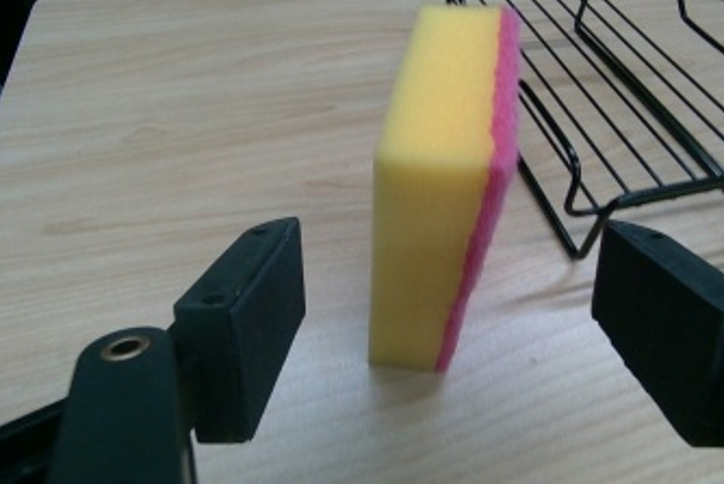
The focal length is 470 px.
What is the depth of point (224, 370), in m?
0.07
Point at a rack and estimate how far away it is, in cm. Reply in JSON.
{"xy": [653, 137], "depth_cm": 27.8}
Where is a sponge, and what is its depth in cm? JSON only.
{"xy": [445, 157], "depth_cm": 10.1}
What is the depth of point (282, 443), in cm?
16.2
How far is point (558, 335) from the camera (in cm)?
19.4
